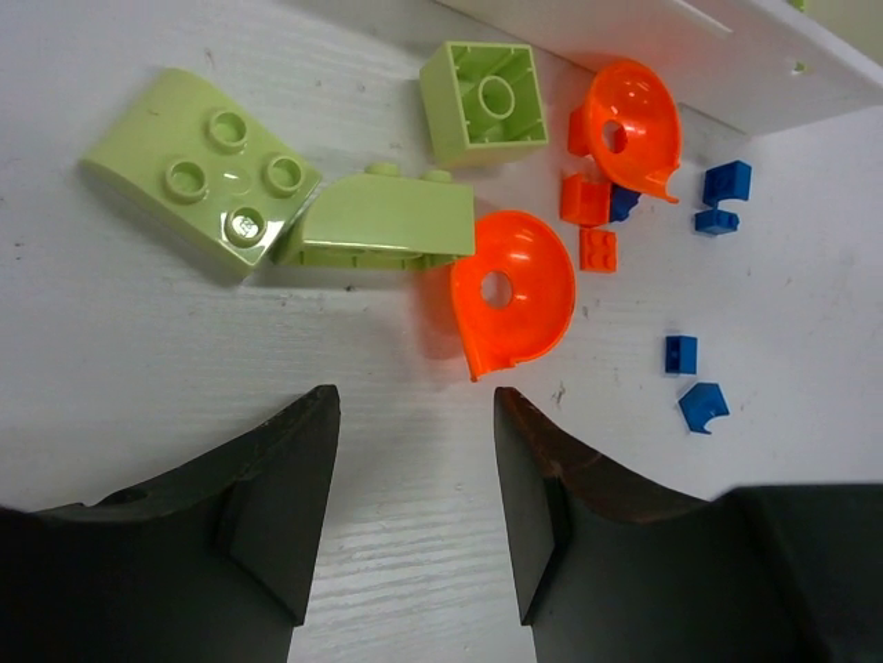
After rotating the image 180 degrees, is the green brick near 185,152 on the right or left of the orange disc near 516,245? right
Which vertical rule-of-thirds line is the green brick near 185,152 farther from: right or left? right
